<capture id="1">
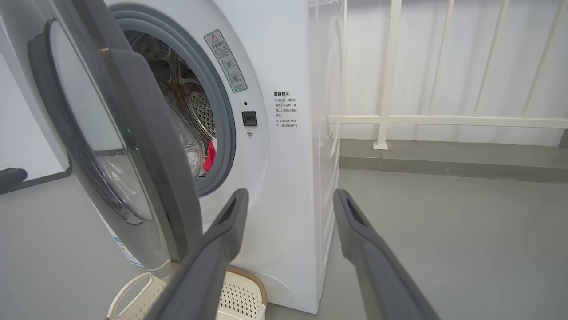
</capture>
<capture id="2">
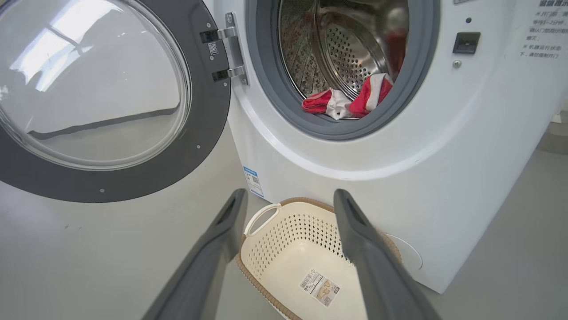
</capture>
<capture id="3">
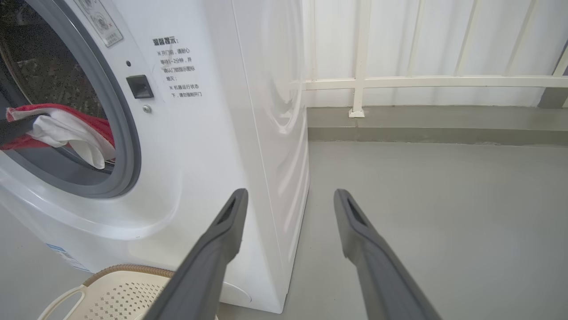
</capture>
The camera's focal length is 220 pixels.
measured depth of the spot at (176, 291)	6 cm
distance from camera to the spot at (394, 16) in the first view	93 cm
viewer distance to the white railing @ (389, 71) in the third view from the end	104 cm
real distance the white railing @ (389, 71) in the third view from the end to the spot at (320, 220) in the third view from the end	97 cm
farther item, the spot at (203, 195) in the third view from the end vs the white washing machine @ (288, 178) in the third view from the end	The spot at (203, 195) in the third view from the end
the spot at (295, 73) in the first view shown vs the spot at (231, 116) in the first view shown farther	The spot at (231, 116) in the first view shown
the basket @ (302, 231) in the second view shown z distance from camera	61 cm
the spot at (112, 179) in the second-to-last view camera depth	43 cm
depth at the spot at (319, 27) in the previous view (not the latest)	71 cm
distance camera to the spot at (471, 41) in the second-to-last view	23 cm
